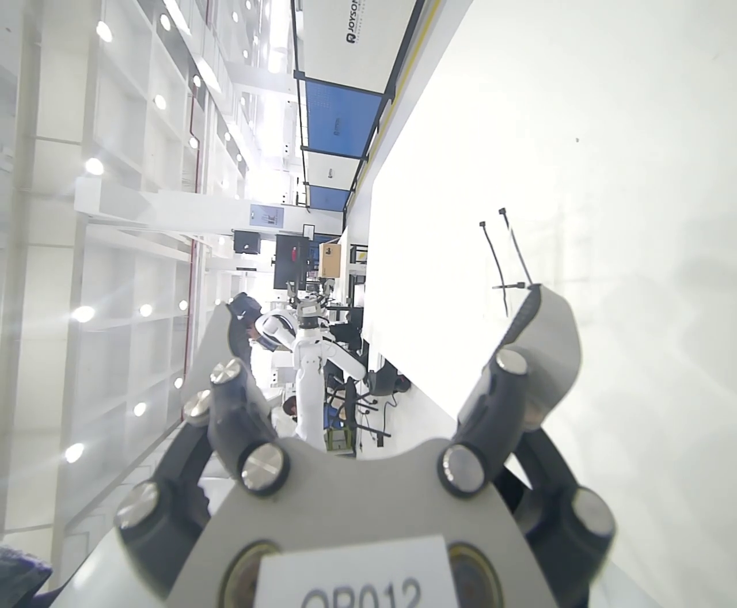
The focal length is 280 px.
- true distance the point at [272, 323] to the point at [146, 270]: 15.9 ft
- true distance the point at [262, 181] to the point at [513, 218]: 22.5 ft
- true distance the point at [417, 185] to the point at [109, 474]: 21.8 ft
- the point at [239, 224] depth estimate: 18.1 ft
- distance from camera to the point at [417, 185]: 1.7 ft
